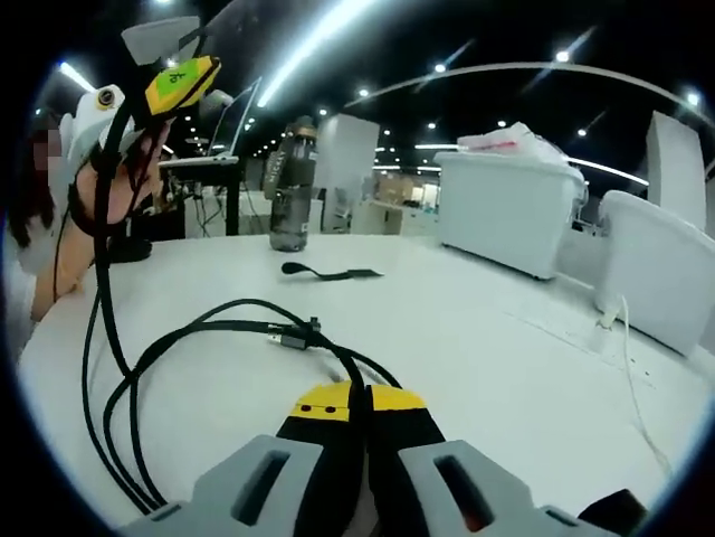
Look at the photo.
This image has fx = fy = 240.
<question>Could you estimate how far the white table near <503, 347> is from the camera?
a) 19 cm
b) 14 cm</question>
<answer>a</answer>
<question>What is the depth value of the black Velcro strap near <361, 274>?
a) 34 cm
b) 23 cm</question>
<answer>a</answer>
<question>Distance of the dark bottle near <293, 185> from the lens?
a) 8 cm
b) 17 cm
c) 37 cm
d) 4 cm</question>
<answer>c</answer>
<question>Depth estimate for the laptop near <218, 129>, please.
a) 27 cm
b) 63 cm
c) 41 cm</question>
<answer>b</answer>
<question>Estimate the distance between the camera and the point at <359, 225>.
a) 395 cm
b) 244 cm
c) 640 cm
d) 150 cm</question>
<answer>a</answer>
